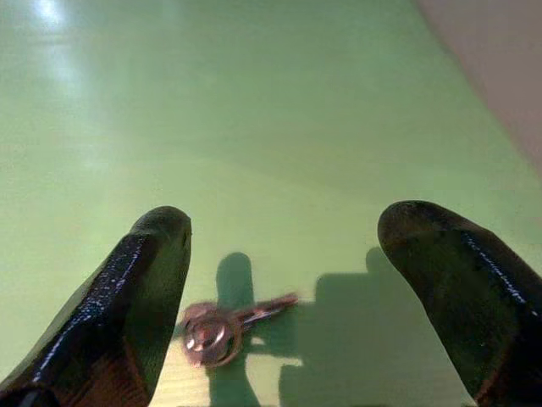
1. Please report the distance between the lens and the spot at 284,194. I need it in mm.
178 mm
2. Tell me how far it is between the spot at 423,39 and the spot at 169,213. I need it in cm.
26.3 cm
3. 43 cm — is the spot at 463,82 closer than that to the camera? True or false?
true
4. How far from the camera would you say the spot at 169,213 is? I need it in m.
0.093 m
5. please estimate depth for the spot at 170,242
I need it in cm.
8.2 cm
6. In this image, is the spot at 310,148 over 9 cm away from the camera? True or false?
true
